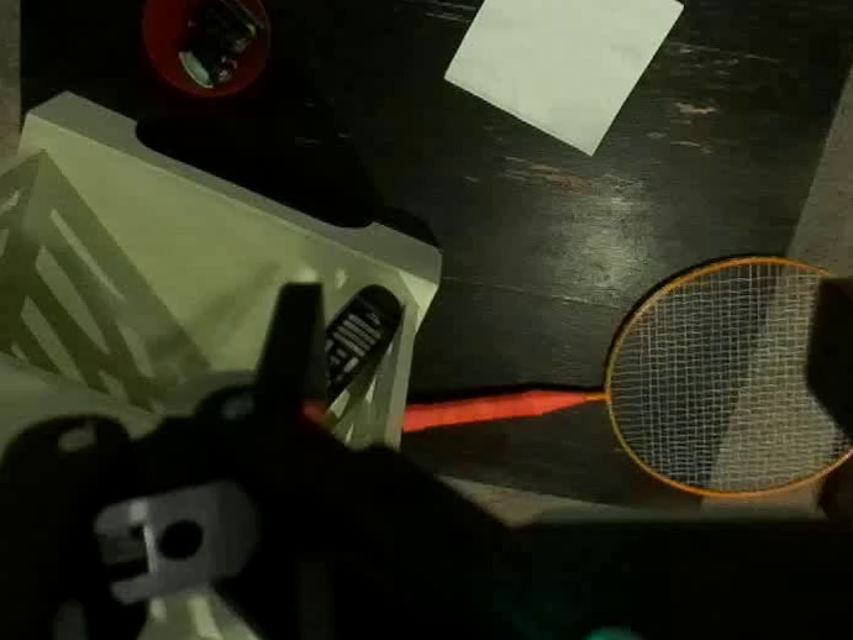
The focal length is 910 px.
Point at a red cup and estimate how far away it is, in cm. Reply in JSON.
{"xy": [164, 27], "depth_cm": 86.6}
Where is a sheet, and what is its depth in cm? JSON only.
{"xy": [563, 36], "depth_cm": 86.4}
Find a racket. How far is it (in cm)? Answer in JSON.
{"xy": [715, 368], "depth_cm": 97.9}
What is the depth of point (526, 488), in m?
1.05
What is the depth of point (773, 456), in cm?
102.6
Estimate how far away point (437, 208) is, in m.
0.93
